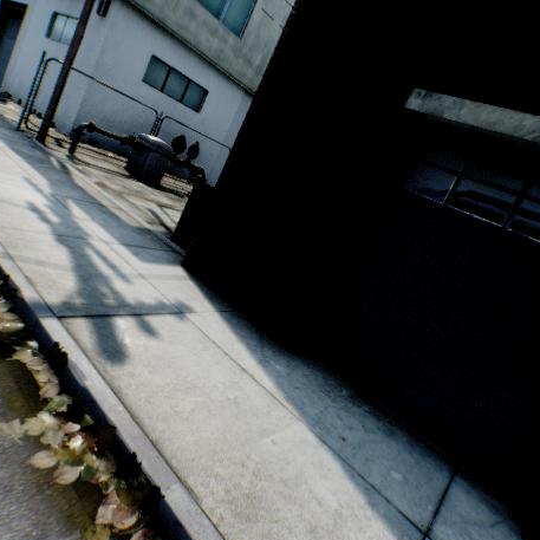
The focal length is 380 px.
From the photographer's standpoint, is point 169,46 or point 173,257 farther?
point 169,46

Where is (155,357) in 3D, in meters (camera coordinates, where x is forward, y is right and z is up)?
(3.29, -0.96, -0.72)

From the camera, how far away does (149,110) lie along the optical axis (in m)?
14.3

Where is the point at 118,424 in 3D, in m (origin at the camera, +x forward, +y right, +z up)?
(2.45, -0.93, -0.95)

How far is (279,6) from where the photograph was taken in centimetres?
1589

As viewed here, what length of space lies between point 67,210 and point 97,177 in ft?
12.1

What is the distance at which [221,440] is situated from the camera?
8.91ft

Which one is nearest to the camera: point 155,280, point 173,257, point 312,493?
point 312,493

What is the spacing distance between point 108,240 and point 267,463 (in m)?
3.96

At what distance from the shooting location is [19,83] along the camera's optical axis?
15623 mm

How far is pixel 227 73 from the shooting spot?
51.6ft

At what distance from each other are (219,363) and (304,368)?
1150mm

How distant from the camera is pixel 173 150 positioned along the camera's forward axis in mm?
12900

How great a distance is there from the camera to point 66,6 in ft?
45.5

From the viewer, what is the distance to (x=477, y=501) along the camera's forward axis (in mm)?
3400

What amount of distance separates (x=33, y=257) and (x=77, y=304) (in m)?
0.95

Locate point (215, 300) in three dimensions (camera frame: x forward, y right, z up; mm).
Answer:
(5090, -716, -388)

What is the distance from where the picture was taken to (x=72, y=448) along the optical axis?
2385 mm

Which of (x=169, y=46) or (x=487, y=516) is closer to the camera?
(x=487, y=516)

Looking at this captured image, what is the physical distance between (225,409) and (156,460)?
2.58 ft

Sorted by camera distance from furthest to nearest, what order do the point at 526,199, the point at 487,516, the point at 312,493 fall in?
the point at 526,199, the point at 487,516, the point at 312,493

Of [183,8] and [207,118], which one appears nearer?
[183,8]

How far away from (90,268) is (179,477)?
280cm
